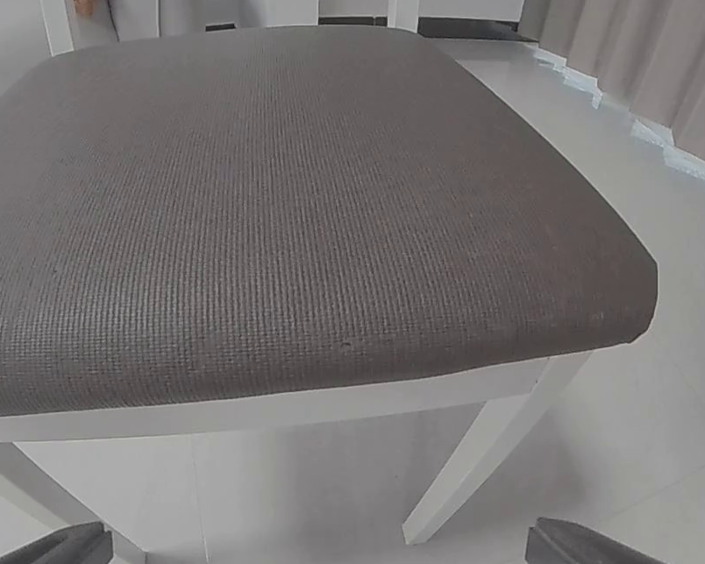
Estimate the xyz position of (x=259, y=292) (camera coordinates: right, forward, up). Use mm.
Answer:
(-32, 152, -3)

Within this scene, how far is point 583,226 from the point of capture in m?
0.194

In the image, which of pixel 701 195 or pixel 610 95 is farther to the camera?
pixel 610 95

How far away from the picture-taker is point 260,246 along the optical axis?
16.8 cm

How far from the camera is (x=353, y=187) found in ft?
0.656

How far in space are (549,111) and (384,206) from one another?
1.457 meters

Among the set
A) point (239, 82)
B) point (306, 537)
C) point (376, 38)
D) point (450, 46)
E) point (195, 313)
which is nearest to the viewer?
point (195, 313)

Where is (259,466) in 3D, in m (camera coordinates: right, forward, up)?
(-0.114, 0.539, -0.233)

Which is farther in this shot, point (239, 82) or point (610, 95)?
point (610, 95)

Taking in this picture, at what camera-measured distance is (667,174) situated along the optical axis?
120.9cm

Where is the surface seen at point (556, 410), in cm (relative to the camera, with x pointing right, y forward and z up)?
(30.7, 63.9, -18.7)

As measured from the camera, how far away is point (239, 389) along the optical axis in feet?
0.470

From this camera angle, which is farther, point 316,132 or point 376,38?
point 376,38

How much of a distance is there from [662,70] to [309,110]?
5.110 ft

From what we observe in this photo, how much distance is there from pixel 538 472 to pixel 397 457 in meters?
0.195

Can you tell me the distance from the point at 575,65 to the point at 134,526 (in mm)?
1983

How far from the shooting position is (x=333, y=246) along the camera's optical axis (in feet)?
0.563

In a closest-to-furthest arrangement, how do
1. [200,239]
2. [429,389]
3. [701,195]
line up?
[200,239]
[429,389]
[701,195]

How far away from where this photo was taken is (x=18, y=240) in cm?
16.0

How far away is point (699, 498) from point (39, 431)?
79.4 cm

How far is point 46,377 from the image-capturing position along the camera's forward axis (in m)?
0.126

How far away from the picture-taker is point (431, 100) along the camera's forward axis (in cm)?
27.6

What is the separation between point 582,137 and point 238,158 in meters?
1.371
